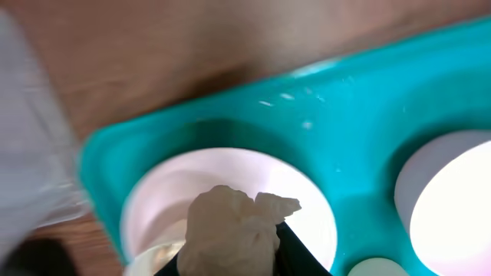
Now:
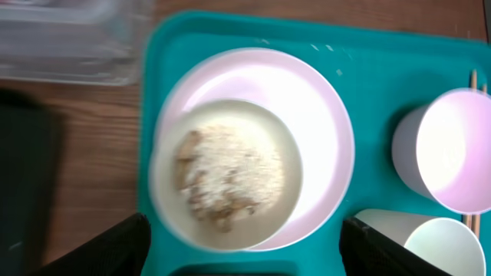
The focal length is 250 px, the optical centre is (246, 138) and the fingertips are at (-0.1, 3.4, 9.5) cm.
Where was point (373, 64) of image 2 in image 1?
[357, 95]
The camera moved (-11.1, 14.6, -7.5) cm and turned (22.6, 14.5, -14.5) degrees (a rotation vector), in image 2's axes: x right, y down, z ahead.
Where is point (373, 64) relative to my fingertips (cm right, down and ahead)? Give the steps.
Same point in image 1: (357, 95)
Lens distortion: small
Corrected for the turn = (357, 95) rotated by (-22.6, -14.5, 14.5) degrees = (284, 214)
Shift in y = 214 - 64 = 150 px
Pixels from centre = 214 - 138 = 76 px
Depth = (focal length * move down - pixels from centre * move ahead) / shift = (250 * 14.6 - 76 * (-7.5)) / 150 = (3650 - (-570)) / 150 = 4220 / 150 = 28.1 cm
Right of the camera ≈ 14.4 cm
Down from the camera ≈ -8.5 cm
Offset = (right, down, depth) - fingertips = (14.4, -8.5, 28.1) - (-0.1, 3.4, 9.5) = (14.5, -11.9, 18.6) cm
Between the fingers? no
